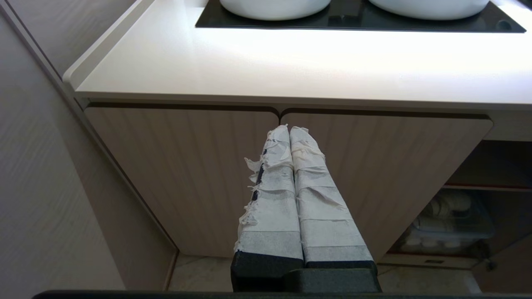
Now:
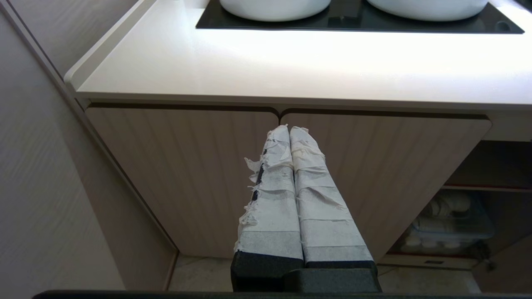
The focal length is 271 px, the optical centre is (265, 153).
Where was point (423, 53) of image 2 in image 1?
[424, 52]
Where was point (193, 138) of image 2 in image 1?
[193, 138]
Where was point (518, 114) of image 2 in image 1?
[520, 114]
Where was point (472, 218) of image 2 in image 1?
[472, 218]
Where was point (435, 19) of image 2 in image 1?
[436, 18]
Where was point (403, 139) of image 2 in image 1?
[404, 139]
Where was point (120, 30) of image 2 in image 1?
[119, 29]
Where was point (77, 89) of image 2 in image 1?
[76, 88]
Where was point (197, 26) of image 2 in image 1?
[196, 25]
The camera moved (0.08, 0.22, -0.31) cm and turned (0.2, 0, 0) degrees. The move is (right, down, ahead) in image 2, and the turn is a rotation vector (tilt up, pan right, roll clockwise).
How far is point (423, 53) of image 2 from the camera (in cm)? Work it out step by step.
Same point in image 1: (424, 52)
Lens distortion: small
Corrected for the turn = (424, 52) rotated by (-0.2, 0, 0) degrees = (424, 53)
Shift in x = 424 - 423 = 1 px, too small to triangulate
Depth ≈ 60.7 cm
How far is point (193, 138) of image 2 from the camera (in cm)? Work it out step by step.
Same point in image 1: (193, 138)
Lens distortion: small
Corrected for the turn = (193, 138) rotated by (-0.2, 0, 0) degrees = (193, 139)
Shift in y = 139 - 138 = 1 px, too small to triangulate
Depth ≈ 61.8 cm
